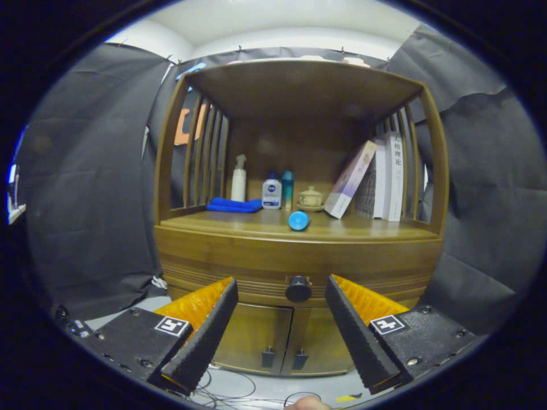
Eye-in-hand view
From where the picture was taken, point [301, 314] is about 262 millimetres away.
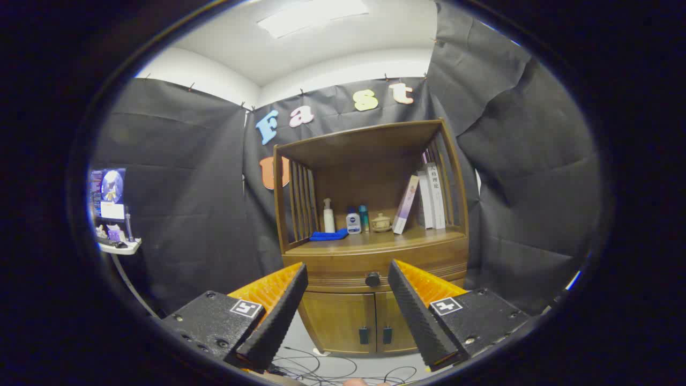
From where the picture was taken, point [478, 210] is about 845 millimetres away.
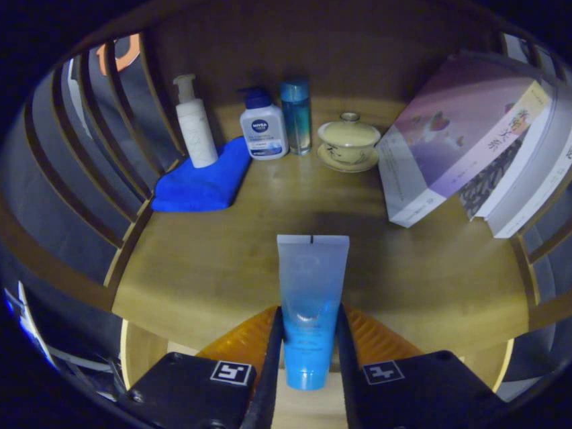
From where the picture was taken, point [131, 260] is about 237 millimetres away.
